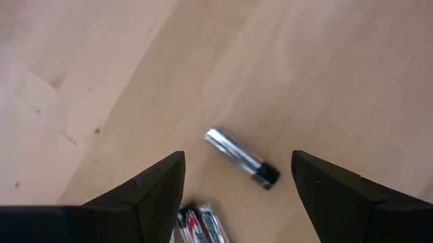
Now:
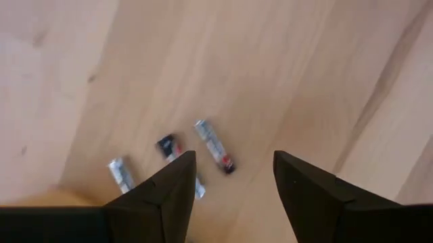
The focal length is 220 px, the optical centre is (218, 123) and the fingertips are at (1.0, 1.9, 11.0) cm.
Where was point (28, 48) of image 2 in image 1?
[44, 86]
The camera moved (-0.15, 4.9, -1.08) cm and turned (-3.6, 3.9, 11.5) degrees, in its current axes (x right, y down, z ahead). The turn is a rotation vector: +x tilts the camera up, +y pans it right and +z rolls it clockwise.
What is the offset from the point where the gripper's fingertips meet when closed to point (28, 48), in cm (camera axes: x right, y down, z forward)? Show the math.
Same point in image 1: (44, 86)
Lens distortion: small
Without the rotation = (44, 86) rotated by (3.6, -3.9, -11.5) degrees = (11, 109)
Shift in y = 109 − 48 = 61 px
Pixels from centre = 109 − 123 = -14 px
Depth = (focal length × move down − pixels from centre × move ahead) ÷ shift = (220 × 4.9 − (-14) × (-1.08)) ÷ 61 = (1078 − 15.12) ÷ 61 = 1062.88 ÷ 61 = 17.4 cm
Right of the camera ≈ -15.3 cm
Down from the camera ≈ -6.1 cm
From the fingertips = (right, down, depth) − fingertips = (-15.3, -6.1, 17.4) − (1.0, 1.9, 11.0) = (-16.3, -8.0, 6.4) cm
If I closed now, would that point be between the fingertips? no
